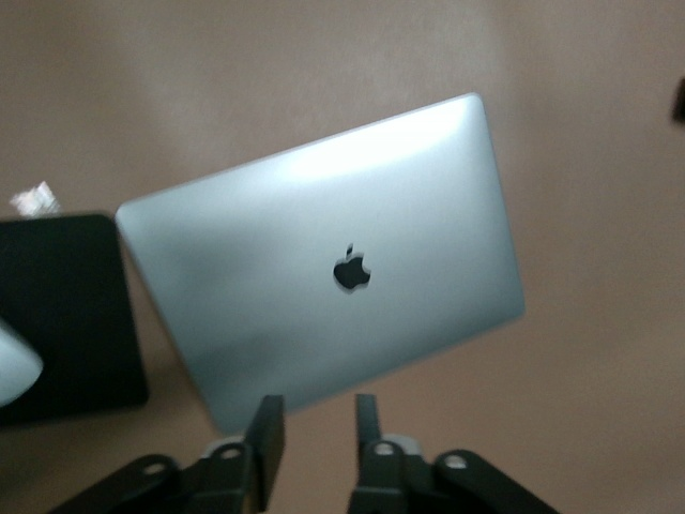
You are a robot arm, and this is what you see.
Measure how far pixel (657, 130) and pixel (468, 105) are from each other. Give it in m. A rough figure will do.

A string stretched from pixel (657, 130) to pixel (468, 105) would measure 0.21 m.

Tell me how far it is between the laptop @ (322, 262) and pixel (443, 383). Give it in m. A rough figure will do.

From the laptop @ (322, 262) to pixel (443, 383) it is 0.17 m.

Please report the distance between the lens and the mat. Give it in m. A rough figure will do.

The distance from the camera to the mat is 0.31 m.

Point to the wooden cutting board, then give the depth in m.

I can't find the wooden cutting board in this picture.

